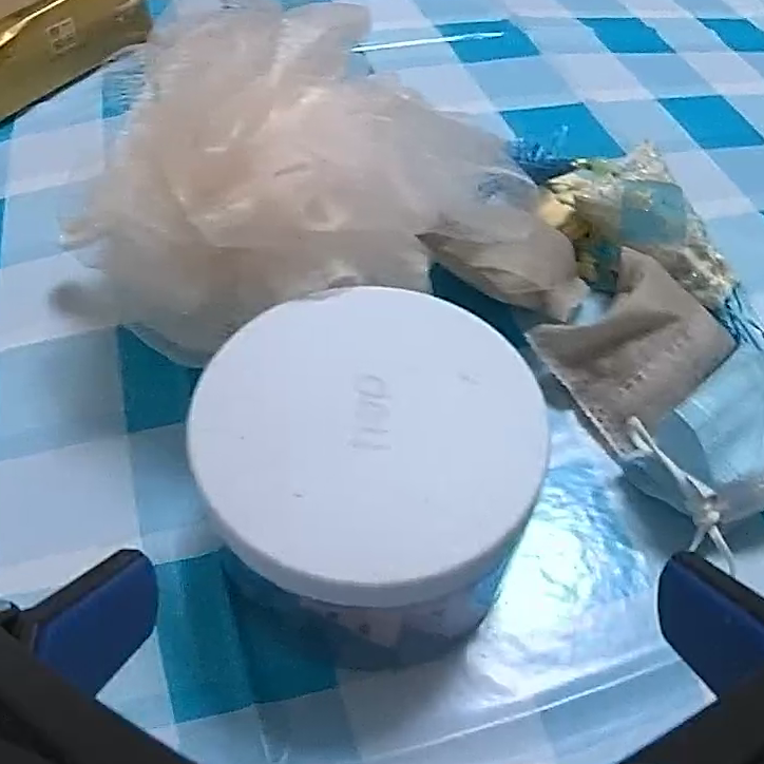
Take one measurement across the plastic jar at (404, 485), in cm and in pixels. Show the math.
True size ≈ 9.6 cm
Edge pixels: (194, 397), (519, 534)
Size in pixels = √((519 − 194)² + (534 − 397)²) = 353 px
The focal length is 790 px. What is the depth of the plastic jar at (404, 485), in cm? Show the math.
Distance = focal length × true size ÷ size in pixels = 790 × 9.6 ÷ 353 = 21.5 cm
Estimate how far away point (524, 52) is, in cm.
49.2
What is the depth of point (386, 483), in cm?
20.1
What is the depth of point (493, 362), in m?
0.229
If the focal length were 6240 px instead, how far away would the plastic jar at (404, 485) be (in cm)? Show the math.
Distance = focal length × true size ÷ size in pixels = 6240 × 9.6 ÷ 353 = 169.7 cm
